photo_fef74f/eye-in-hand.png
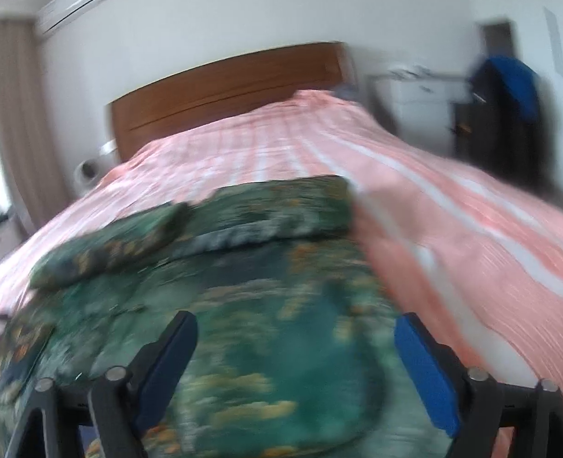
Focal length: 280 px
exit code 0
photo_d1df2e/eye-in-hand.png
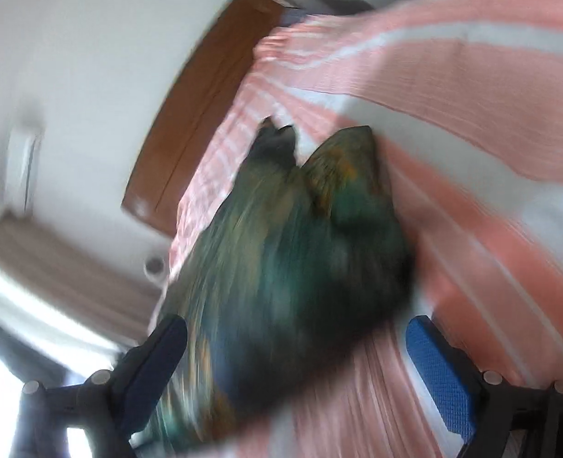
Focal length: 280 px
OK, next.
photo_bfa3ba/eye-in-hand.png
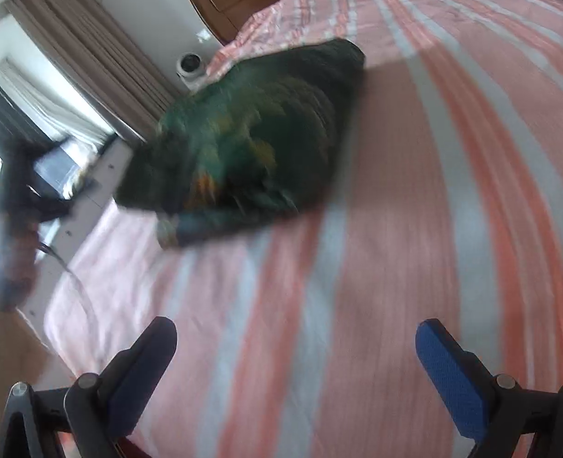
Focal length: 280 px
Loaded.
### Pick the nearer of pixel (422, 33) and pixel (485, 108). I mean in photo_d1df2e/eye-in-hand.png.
pixel (485, 108)

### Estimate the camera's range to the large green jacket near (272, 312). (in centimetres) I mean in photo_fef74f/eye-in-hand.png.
23.1

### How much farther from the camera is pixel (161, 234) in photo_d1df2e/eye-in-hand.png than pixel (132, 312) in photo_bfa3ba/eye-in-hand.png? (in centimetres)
180.7

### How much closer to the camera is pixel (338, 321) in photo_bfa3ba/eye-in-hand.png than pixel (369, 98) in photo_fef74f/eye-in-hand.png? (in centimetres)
184.4

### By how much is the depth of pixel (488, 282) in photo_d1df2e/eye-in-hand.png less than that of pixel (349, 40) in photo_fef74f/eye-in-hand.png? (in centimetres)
173.3

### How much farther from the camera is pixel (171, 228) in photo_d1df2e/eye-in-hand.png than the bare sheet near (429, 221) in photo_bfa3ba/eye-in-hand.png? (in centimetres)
193.0

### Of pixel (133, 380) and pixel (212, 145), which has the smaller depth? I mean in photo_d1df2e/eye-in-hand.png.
pixel (133, 380)

